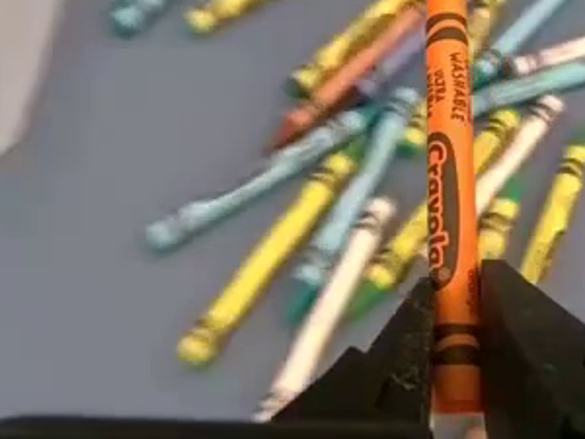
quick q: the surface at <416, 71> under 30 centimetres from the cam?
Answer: Yes.
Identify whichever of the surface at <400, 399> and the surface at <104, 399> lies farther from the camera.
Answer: The surface at <104, 399>.
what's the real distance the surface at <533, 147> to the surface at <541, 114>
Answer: Approximately 1.3 centimetres.
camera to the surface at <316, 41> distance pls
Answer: Approximately 23.3 centimetres.
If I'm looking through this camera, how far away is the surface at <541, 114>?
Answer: Approximately 20.8 centimetres.
